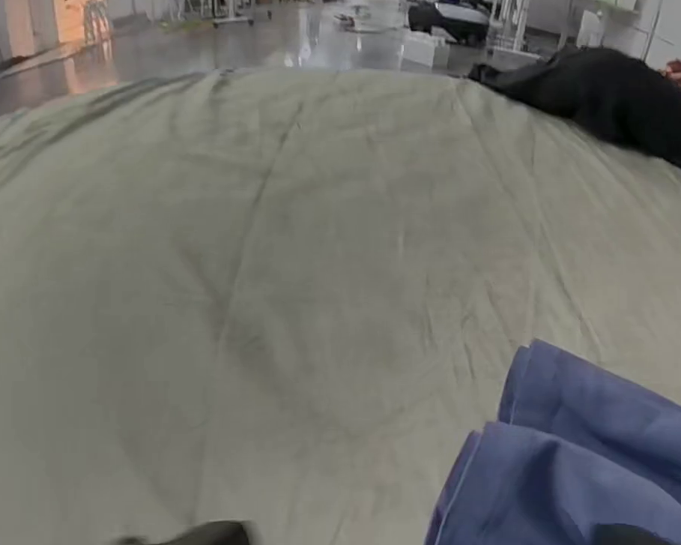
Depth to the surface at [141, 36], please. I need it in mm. Measured from the camera, the surface at [141, 36] is 4653 mm away.
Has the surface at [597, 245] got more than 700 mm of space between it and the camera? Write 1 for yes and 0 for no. 0
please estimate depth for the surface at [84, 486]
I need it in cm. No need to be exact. The range from the camera to the surface at [84, 486] is 16 cm.
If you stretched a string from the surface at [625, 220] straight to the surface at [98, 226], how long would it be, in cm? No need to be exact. The vector from the surface at [625, 220] to the surface at [98, 226] has a length of 47 cm.
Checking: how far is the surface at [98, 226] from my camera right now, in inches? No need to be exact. The depth of the surface at [98, 226] is 13 in.
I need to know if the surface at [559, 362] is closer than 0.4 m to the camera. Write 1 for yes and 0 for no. 1
